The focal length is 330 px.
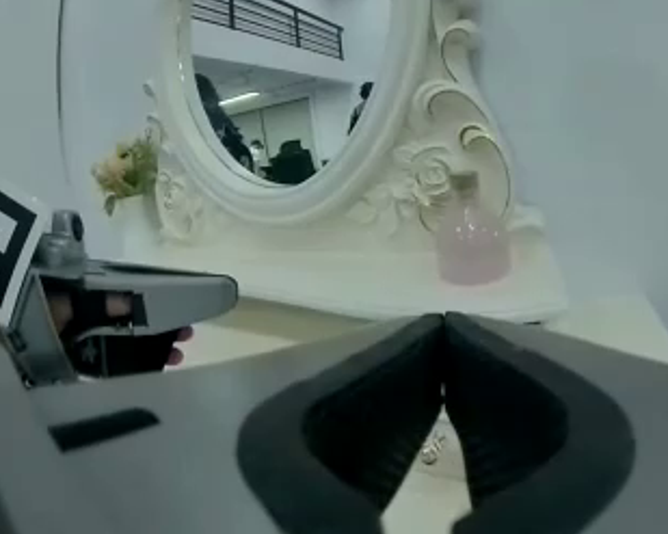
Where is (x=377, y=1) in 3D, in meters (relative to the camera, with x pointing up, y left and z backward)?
(0.329, -0.033, -0.323)

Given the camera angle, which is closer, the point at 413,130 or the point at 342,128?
the point at 413,130

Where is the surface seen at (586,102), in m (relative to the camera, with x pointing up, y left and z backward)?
(0.167, -0.270, -0.249)

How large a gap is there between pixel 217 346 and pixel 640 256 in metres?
0.566

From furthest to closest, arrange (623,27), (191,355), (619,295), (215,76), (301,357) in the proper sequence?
(215,76)
(191,355)
(619,295)
(623,27)
(301,357)

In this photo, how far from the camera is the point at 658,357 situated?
21.9cm

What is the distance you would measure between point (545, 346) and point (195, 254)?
62.2 cm

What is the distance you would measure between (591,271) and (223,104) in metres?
0.631

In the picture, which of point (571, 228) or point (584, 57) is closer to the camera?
point (584, 57)

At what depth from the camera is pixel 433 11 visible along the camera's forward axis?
264 mm

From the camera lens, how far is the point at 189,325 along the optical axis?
0.228 meters

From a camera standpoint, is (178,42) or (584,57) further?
(178,42)

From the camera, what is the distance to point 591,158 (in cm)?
27.3

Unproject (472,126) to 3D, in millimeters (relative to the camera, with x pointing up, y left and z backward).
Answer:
(145, -143, -301)

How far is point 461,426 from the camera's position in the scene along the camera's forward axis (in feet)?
0.350

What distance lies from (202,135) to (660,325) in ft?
2.388

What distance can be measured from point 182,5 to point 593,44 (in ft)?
2.303

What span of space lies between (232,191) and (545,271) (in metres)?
0.456

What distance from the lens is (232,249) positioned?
58.2 centimetres

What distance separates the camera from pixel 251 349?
469mm

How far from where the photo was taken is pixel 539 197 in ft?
1.059

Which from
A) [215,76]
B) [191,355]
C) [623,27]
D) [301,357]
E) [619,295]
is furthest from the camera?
[215,76]

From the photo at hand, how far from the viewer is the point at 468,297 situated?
0.918 feet
